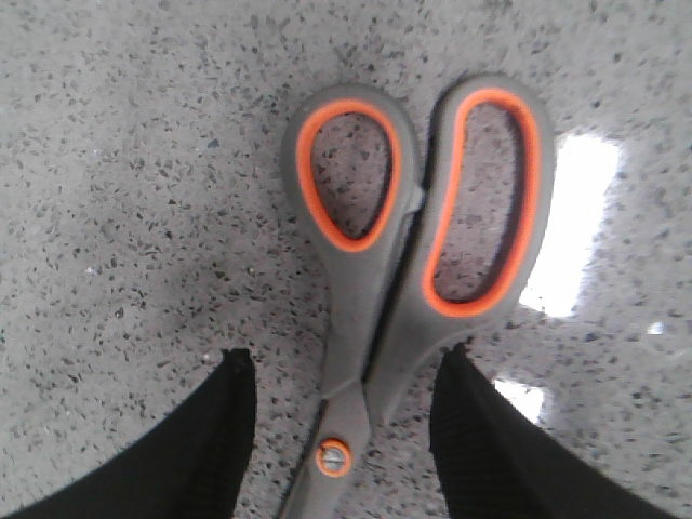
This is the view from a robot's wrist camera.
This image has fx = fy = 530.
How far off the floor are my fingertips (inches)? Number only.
2.0
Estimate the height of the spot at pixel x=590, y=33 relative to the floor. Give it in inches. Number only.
0.0
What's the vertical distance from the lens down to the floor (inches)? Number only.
6.5
